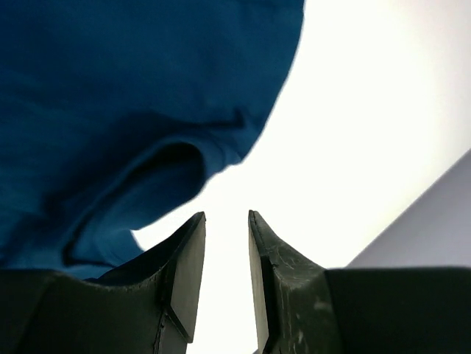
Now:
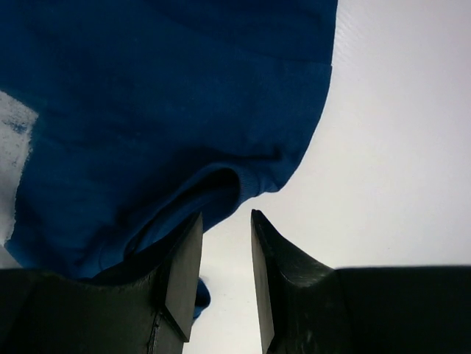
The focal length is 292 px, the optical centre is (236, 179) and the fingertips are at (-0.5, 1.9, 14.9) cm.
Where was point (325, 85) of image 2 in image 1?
[295, 36]
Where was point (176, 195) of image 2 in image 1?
[125, 176]
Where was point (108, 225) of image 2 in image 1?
[33, 216]
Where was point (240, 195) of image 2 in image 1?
[204, 173]
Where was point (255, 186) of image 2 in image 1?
[220, 159]
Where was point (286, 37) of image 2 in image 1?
out of view
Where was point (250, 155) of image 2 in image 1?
[208, 122]
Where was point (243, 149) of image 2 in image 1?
[199, 114]
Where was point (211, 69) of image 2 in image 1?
[160, 12]
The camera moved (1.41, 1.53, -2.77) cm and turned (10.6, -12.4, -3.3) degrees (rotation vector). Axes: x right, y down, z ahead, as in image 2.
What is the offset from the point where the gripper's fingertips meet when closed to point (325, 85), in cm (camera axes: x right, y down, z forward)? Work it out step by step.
Match in image 1: (295, 36)
Lens distortion: small
Without the rotation = (295, 36) rotated by (-10.6, 12.4, 3.3) degrees = (365, 96)
Parallax in x = 365 - 325 = 40 px
Pixels from centre = 365 - 236 = 129 px
Depth = (focal length · move right - pixels from centre · move ahead) / parallax = (292 · 1.41 - 129 · (-2.77)) / 40 = (411.72 - (-357.33)) / 40 = 769.05 / 40 = 19.2 cm
Right of the camera = (x - centre x) · depth / focal length = (325 - 236) · 19.2 / 292 = 5.9 cm
Down from the camera = (y - centre y) · depth / focal length = (85 - 179) · 19.2 / 292 = -6.2 cm
From the fingertips = (right, down, depth) - fingertips = (5.9, -6.2, 19.2) - (-0.5, 1.9, 14.9) = (6.4, -8.1, 4.3) cm
Would the fingertips close on that exact spot? no
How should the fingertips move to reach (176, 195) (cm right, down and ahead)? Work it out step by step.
Match in image 1: (125, 176)
Lens distortion: small
Without the rotation = (125, 176) rotated by (-10.6, 12.4, 3.3) degrees = (191, 225)
Parallax in y = 225 - 195 = 30 px
Pixels from centre = 225 - 179 = 46 px
Depth = (focal length · move down - pixels from centre · move ahead) / parallax = (292 · 1.53 - 46 · (-2.77)) / 30 = (446.76 - (-127.42)) / 30 = 574.18 / 30 = 19.1 cm
Right of the camera = (x - centre x) · depth / focal length = (176 - 236) · 19.1 / 292 = -3.9 cm
Down from the camera = (y - centre y) · depth / focal length = (195 - 179) · 19.1 / 292 = 1.0 cm
From the fingertips = (right, down, depth) - fingertips = (-3.9, 1.0, 19.1) - (-0.5, 1.9, 14.9) = (-3.4, -0.9, 4.2) cm
Would the fingertips close on that exact spot? no
